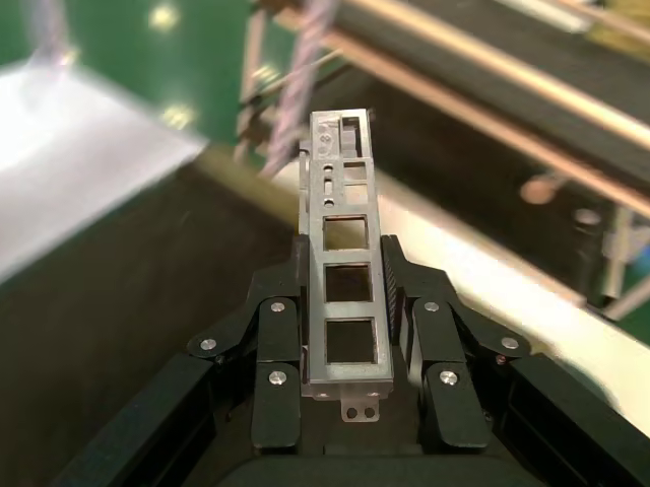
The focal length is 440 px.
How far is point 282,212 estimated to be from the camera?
489 millimetres

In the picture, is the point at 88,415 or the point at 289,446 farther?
the point at 88,415

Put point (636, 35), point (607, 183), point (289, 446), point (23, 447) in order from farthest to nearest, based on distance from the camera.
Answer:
point (636, 35) > point (607, 183) > point (23, 447) > point (289, 446)

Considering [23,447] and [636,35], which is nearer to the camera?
[23,447]

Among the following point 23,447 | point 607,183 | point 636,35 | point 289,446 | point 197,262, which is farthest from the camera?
point 636,35

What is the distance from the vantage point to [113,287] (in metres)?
0.380

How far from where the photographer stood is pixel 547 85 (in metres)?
0.871

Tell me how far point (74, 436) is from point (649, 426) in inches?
23.73

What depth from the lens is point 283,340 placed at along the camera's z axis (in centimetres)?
10.7

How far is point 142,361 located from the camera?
1.156 feet

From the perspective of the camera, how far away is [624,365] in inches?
21.92

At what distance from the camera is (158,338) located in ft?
1.207

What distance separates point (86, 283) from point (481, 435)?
0.376 metres

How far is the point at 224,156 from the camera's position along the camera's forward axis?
1.674ft

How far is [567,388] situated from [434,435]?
32mm

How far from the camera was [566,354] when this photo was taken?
530mm

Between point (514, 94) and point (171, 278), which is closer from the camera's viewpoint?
point (171, 278)

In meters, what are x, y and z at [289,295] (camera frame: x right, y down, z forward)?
(-0.010, 0.015, 0.126)

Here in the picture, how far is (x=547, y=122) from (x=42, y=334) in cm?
94.9

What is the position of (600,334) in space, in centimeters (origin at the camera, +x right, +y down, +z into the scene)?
(35.9, 11.9, 57.4)

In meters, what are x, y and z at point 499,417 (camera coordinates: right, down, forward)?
(0.042, 0.042, 0.107)

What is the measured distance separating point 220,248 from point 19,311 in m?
0.175

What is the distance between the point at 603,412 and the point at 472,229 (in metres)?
1.183
